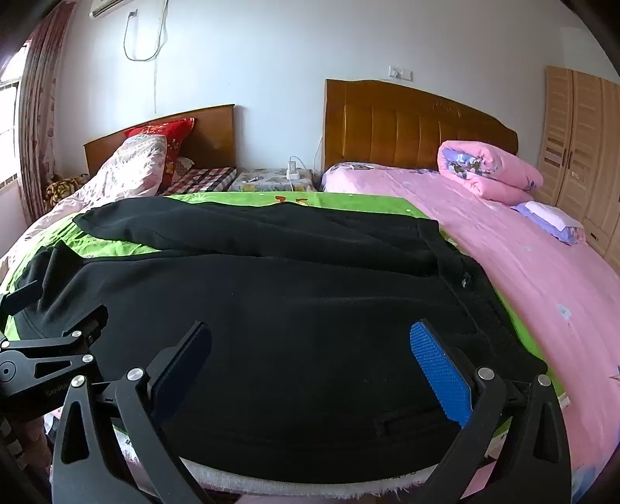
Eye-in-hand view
[request] How far is the spot at (288, 296) from me, looking through this camera? Answer in a sentence.
[reply] That's 24.8 cm.
[request] How far is the spot at (427, 202) from me, looking through this camera? Answer in a sentence.
[reply] That's 87.6 cm.
[request] How far is the spot at (269, 280) from me, looking through this camera? Answer in a sentence.
[reply] That's 26.5 cm.
